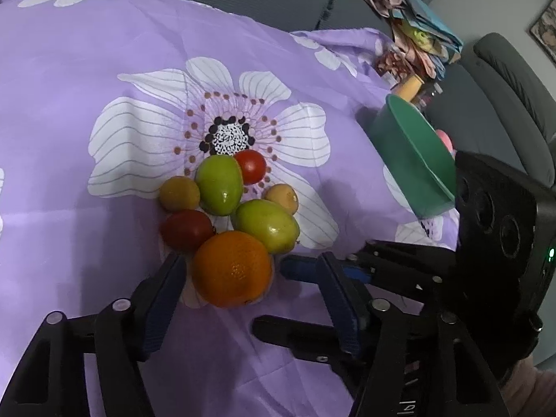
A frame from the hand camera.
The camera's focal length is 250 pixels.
Give your best guess for how wide the orange seen at 230,266 is. Report lengths in m. Answer in a sentence.
I'd put it at 0.044m.
what depth is the purple cloth seen at 68,103 at
Report lengths in m. Tell me briefly.
0.152m, roughly.
So how far is the orange seen at 230,266 from the purple cloth seen at 68,103? Report lengths in m. Tell me briefly.
Best guess: 0.178m.
How far away from the viewer does the green bowl seen at 417,159 sit? Report lengths in m. Tell me briefly.
0.245m from the camera.
